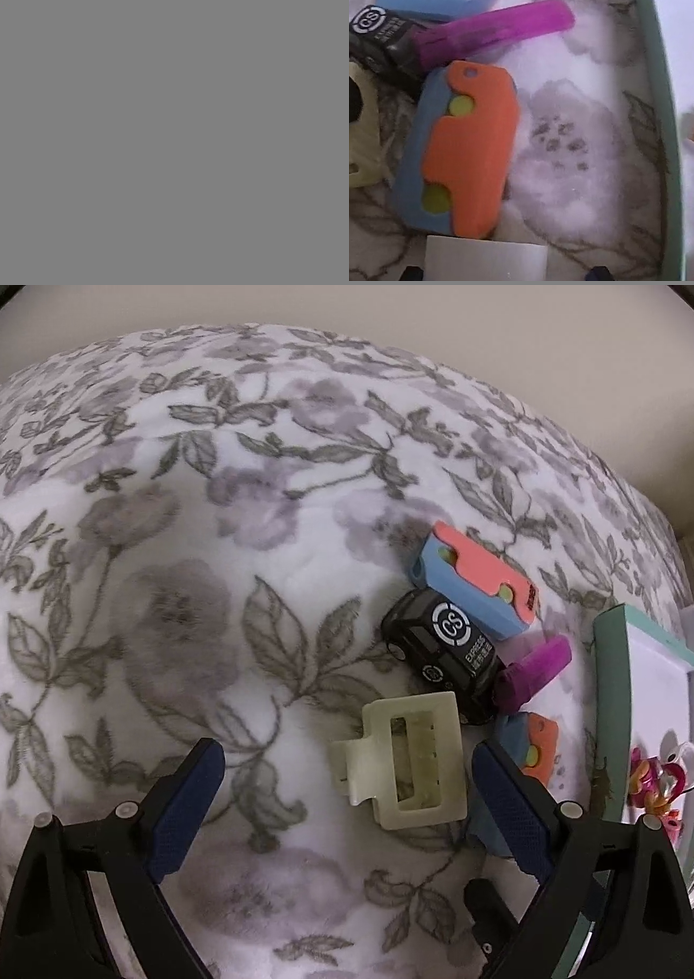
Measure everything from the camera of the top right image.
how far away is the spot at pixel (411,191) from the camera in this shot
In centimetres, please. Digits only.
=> 11.6
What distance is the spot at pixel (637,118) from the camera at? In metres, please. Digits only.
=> 0.144
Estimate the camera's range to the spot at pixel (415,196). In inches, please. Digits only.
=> 4.6
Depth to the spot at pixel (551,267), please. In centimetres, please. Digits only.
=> 12.2
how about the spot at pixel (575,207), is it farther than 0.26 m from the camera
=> No
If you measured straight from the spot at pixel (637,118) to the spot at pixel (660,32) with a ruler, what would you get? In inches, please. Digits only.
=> 1.6
